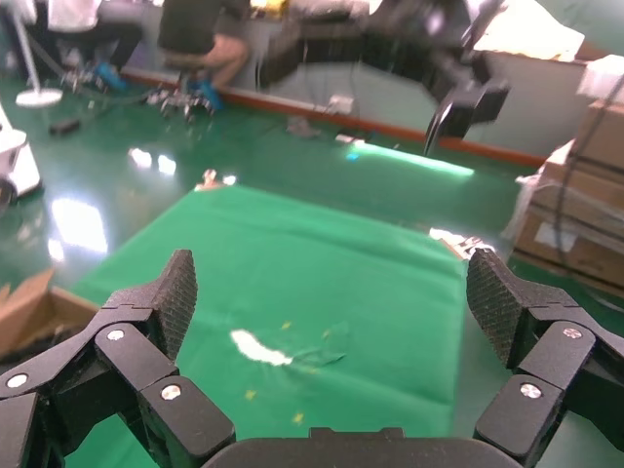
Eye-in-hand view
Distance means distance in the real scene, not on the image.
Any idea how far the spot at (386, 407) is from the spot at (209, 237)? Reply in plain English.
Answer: The direct distance between the spot at (386, 407) and the spot at (209, 237) works out to 43.6 cm.
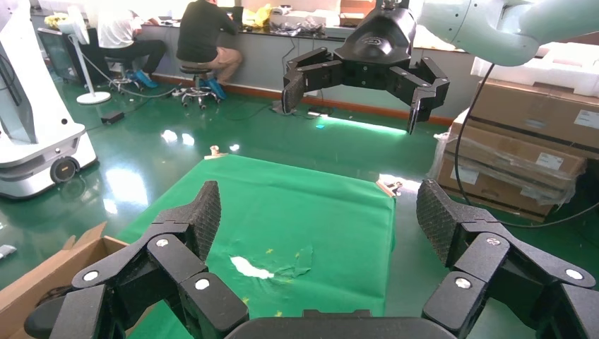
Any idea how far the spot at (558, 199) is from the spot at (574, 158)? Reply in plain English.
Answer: The direct distance between the spot at (558, 199) and the spot at (574, 158) works out to 24.6 cm.
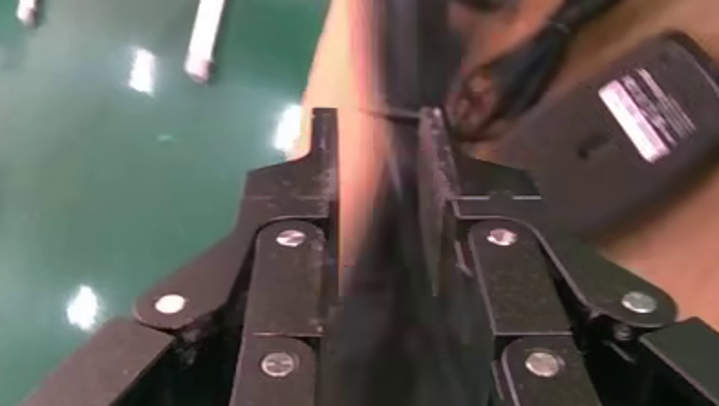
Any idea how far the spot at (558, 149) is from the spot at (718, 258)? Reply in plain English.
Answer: The direct distance between the spot at (558, 149) and the spot at (718, 258) works out to 6.8 cm.
